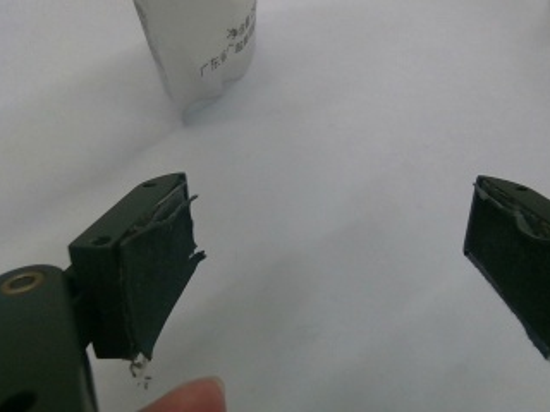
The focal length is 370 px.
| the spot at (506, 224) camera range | 81mm |
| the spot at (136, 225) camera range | 78mm |
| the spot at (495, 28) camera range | 228mm |
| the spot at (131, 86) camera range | 186mm |
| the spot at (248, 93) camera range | 188mm |
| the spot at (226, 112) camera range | 180mm |
